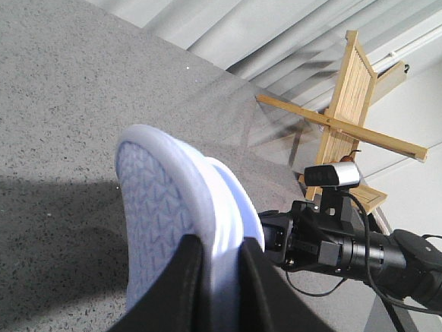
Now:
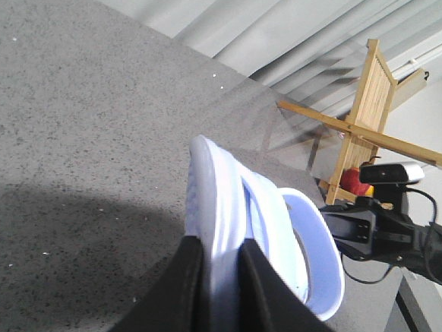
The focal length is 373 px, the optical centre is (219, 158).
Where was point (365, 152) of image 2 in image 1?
[346, 146]
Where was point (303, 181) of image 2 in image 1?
[282, 177]
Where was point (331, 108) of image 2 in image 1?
[312, 102]
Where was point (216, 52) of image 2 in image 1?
[189, 43]
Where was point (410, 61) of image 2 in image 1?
[390, 54]
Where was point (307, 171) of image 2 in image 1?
[289, 166]
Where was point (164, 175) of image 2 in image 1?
hidden
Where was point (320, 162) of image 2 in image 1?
[301, 156]
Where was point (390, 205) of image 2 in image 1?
moved
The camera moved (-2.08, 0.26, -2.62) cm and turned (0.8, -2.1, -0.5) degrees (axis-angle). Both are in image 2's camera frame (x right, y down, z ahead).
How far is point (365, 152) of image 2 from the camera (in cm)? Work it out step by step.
Match in image 1: (346, 146)
Lens distortion: small
With the camera's turn undone = (346, 146) rotated by (-0.8, 2.1, 0.5) degrees = (361, 152)
Parallax in x = 361 - 365 = -4 px, too small to triangulate
Depth by eye ≈ 112.1 cm
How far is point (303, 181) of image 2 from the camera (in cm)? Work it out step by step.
Match in image 1: (282, 177)
Lens distortion: small
With the camera's turn undone = (282, 177) rotated by (-0.8, 2.1, 0.5) degrees = (296, 183)
Parallax in x = 296 - 303 = -7 px, too small to triangulate
Depth by eye ≈ 87.4 cm
